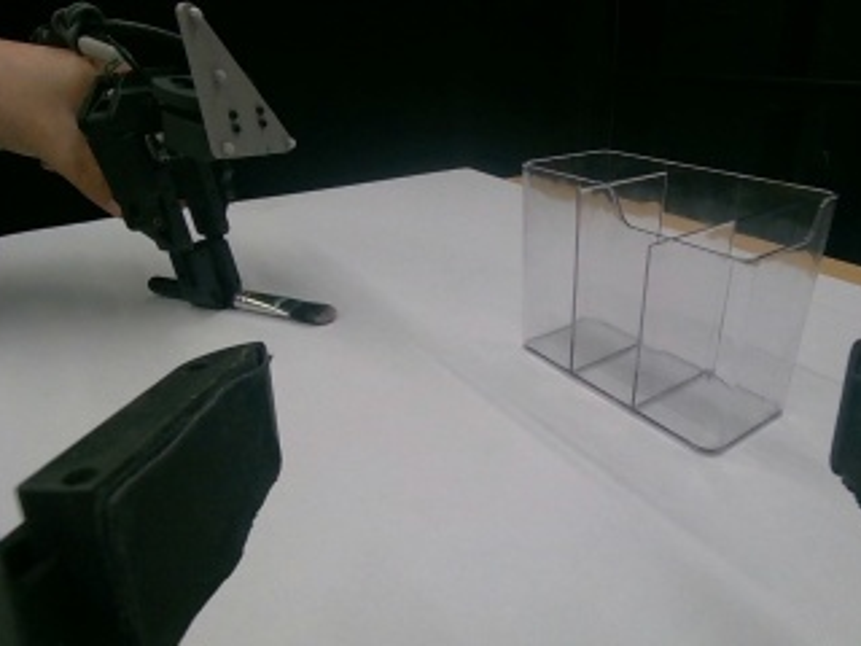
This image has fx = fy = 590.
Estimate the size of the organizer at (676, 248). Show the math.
Physical size ~ 13.2 cm
Edge pixels: (524, 274), (802, 327)
Size in the image = sqrt((802 - 524)**2 + (327 - 274)**2) = 283 px
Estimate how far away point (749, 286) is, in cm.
20.8
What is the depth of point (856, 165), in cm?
171.4
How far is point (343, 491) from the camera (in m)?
0.23
